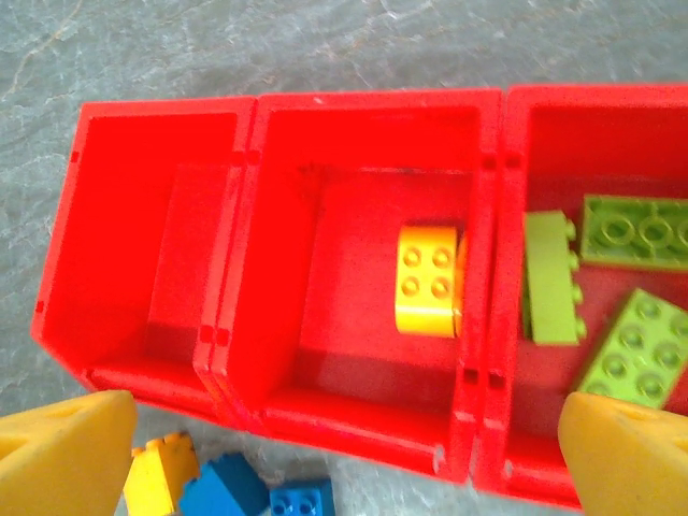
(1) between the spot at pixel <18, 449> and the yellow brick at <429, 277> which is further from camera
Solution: The yellow brick at <429, 277>.
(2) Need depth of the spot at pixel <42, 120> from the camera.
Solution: 37.6 centimetres.
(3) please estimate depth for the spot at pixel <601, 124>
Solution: 17.7 centimetres.
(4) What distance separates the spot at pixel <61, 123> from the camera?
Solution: 36.8 centimetres.
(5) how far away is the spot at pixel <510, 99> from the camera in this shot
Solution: 17.6 centimetres.
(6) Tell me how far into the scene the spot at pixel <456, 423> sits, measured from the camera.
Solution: 16.4 centimetres.
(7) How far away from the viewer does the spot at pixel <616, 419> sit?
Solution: 7.6 centimetres.
